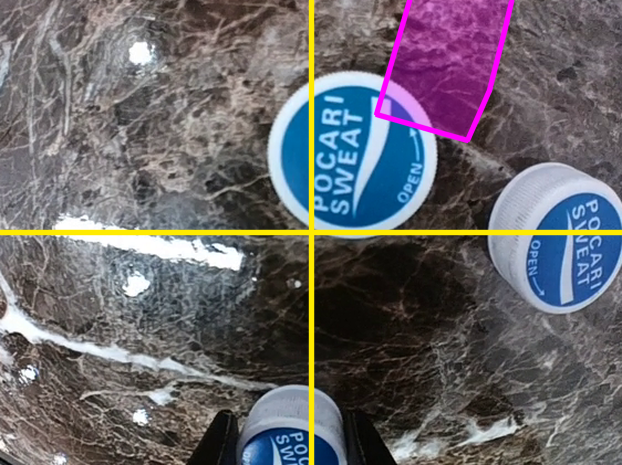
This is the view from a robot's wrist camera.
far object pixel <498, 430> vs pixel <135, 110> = pixel <498, 430>
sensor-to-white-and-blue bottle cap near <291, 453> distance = 80 millimeters
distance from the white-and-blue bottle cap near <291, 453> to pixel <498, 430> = 68 millimeters
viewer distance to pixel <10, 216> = 89 millimeters
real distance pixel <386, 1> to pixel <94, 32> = 67 millimeters
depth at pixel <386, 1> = 67 millimeters
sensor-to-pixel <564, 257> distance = 66 millimeters
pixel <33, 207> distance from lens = 87 millimeters
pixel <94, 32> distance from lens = 72 millimeters
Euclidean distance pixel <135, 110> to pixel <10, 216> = 56 millimeters
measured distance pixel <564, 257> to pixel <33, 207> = 134 millimeters
